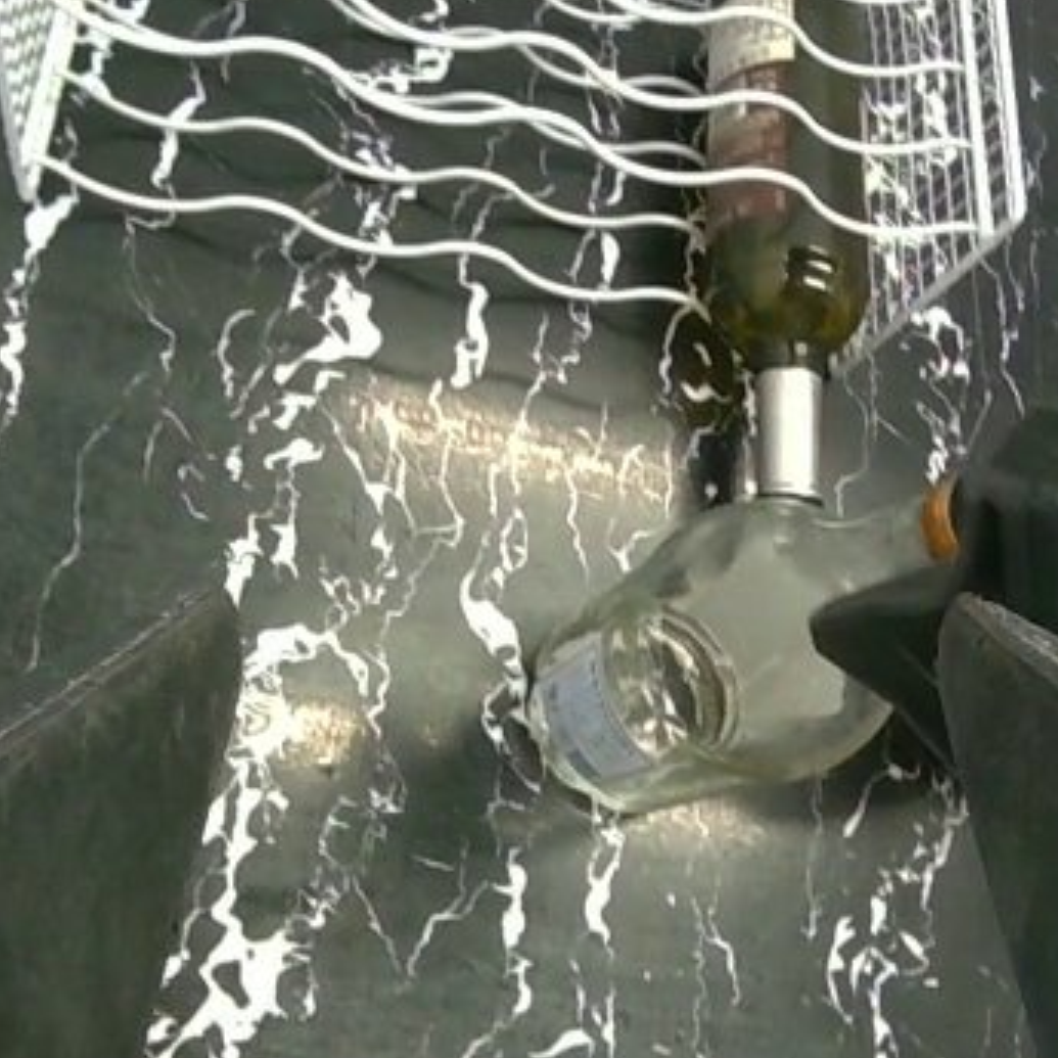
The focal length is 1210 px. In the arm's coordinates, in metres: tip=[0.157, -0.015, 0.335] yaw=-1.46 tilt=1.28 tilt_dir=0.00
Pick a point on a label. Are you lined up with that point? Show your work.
Label: pixel (587, 737)
Spot straight below the gripper: (270, 847)
Gap right in the image ≈ 0.102 m
Gap up in the image ≈ 0.039 m
Image right, in the arm's axes = (cos(yaw), sin(yaw)) = (cos(-1.46), sin(-1.46)) = (0.111, -0.994)
Image up, in the arm's axes = (-sin(yaw), cos(yaw)) = (0.994, 0.111)
Move = gap right × image right + gap up × image up = 0.102 × (0.111, -0.994) + 0.039 × (0.994, 0.111) = (0.050, -0.097) m
Target = tip + move = (0.157, -0.015) + (0.050, -0.097) = (0.207, -0.112) m
Distance to move = √(0.050² + (-0.097)²) = 0.109 m
Lined up (within 0.02 m)? 0.109 ≥ 0.02, so no
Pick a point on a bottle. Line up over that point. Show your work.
Bottle: pixel (663, 706)
Spot straight below the gripper: (270, 847)
Gap right in the image ≈ 0.116 m
Gap up in the image ≈ 0.043 m
Image right, in the arm's axes = (cos(yaw), sin(yaw)) = (cos(-1.46), sin(-1.46)) = (0.111, -0.994)
Image up, in the arm's axes = (-sin(yaw), cos(yaw)) = (0.994, 0.111)
Move = gap right × image right + gap up × image up = 0.116 × (0.111, -0.994) + 0.043 × (0.994, 0.111) = (0.056, -0.111) m
Target = tip + move = (0.157, -0.015) + (0.056, -0.111) = (0.213, -0.126) m
Distance to move = √(0.056² + (-0.111)²) = 0.124 m
Lined up already (within 0.02 m)? 0.124 ≥ 0.02, so no
